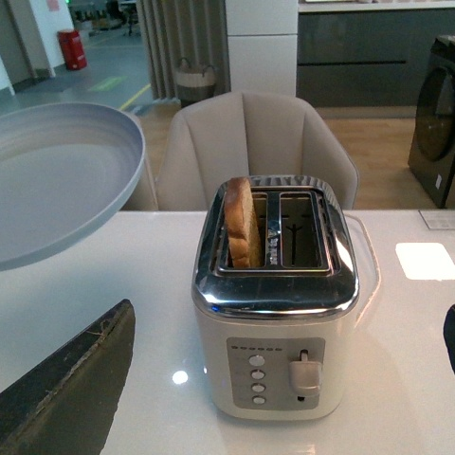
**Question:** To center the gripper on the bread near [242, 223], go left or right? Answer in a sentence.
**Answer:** Aligning the TCP with the bread near [242, 223] requires a shift to the left.

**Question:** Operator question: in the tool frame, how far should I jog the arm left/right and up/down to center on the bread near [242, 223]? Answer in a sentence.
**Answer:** To line the gripper up with the bread near [242, 223] in its own frame, it should move 2.4 cm to the left and 10.7 cm down.

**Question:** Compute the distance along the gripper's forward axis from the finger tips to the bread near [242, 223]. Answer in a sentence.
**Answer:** Depth-wise, along the approach, the bread near [242, 223] lies in front of the fingers by 24.6 cm.

